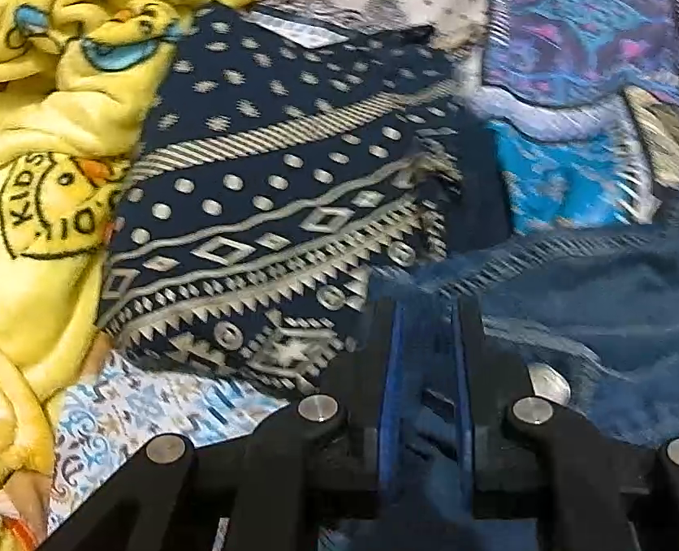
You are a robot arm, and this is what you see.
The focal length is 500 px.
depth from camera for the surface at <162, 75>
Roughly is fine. It's 11 inches away.
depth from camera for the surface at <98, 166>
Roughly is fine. It's 11 inches away.
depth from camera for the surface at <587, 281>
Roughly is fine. It's 9 inches away.
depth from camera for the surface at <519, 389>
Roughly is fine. It's 3 inches away.
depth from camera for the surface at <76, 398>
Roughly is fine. It's 9 inches away.
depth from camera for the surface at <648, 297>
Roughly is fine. It's 9 inches away.
